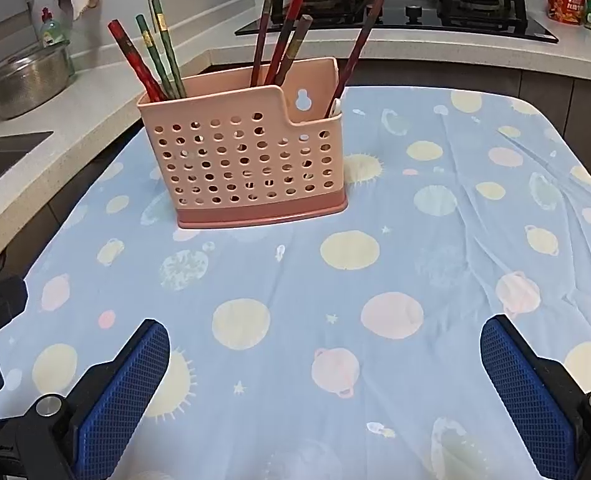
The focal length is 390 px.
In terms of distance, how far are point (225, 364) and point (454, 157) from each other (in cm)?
35.7

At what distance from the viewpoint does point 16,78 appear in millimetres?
664

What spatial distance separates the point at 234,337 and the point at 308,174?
17.1 centimetres

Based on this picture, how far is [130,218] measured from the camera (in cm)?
43.4

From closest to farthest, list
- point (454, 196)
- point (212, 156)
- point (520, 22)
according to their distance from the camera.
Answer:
point (212, 156) → point (454, 196) → point (520, 22)

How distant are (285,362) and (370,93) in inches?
17.25

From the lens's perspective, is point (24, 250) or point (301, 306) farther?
point (24, 250)

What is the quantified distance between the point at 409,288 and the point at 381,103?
13.43 inches

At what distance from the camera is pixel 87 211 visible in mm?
459

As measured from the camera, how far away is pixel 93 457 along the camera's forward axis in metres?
0.069

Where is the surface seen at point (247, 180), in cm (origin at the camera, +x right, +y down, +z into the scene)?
(-4.6, -5.7, 36.8)

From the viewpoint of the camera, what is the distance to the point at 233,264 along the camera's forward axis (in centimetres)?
36.3

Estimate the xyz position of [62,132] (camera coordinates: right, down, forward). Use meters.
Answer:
(-0.397, -0.173, 0.550)

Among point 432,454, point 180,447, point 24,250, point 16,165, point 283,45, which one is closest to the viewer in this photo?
point 432,454

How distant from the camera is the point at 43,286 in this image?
369 mm

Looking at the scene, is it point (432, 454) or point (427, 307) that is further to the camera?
point (427, 307)

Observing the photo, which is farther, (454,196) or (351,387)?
(454,196)

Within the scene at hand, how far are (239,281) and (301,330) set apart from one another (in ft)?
0.260

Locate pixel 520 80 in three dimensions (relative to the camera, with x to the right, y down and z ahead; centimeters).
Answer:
(44.7, -31.6, 63.1)

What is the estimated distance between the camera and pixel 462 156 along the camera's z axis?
44.6 cm

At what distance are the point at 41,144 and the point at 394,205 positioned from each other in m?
0.561

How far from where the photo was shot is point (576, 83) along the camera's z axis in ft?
1.921

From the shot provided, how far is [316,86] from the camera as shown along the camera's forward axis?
1.185 ft
